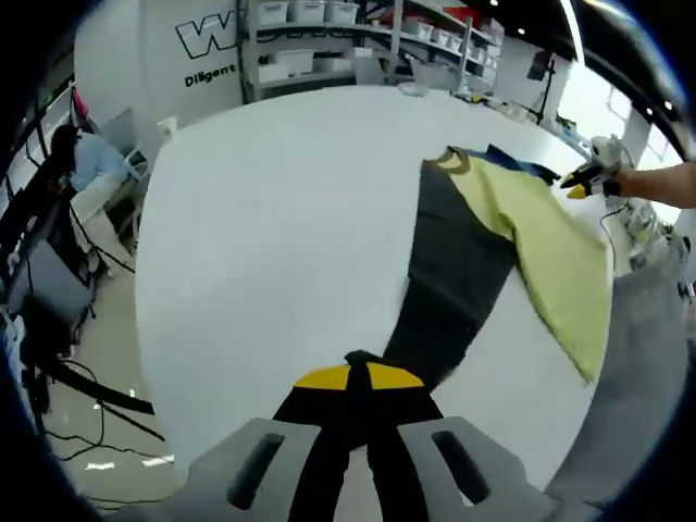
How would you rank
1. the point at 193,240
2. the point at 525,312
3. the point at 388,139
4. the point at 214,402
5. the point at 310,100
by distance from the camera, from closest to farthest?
the point at 214,402, the point at 525,312, the point at 193,240, the point at 388,139, the point at 310,100

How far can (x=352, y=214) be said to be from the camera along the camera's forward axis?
0.904 ft

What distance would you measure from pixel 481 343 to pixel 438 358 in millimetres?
52

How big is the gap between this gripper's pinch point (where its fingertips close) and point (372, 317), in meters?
0.075

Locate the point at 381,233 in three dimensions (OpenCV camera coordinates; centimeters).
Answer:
(3.3, -3.0, 25.9)

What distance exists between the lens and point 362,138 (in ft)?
1.398

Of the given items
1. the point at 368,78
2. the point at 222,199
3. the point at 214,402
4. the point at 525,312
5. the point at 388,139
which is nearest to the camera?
the point at 214,402

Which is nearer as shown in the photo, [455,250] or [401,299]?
[401,299]

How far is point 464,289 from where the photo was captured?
0.703 ft

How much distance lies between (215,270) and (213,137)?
0.471m

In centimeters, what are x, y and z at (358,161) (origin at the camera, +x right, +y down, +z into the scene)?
(1.0, -16.5, 36.2)

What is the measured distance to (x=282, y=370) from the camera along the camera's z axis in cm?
16.3

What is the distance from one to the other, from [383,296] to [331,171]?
8.74 inches

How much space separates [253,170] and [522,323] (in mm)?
435

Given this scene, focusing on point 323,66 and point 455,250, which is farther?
point 323,66

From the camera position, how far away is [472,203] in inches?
11.96

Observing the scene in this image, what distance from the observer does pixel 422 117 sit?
58.0 centimetres

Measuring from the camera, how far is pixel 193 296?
0.196 meters

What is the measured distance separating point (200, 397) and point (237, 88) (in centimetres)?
260.6

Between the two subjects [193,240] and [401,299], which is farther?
[193,240]

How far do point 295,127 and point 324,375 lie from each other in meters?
0.535

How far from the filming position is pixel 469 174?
14.26 inches

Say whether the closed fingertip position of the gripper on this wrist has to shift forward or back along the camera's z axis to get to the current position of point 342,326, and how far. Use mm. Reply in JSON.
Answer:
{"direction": "forward", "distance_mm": 65}

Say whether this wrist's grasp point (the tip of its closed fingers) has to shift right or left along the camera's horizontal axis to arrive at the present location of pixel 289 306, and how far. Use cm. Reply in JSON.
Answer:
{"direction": "left", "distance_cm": 5.3}

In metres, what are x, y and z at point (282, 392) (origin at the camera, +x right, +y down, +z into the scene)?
(-0.054, 0.102, 0.152)

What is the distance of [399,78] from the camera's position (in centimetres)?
194.6

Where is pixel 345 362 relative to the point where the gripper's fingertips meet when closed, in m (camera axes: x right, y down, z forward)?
(-0.003, 0.031, 0.046)
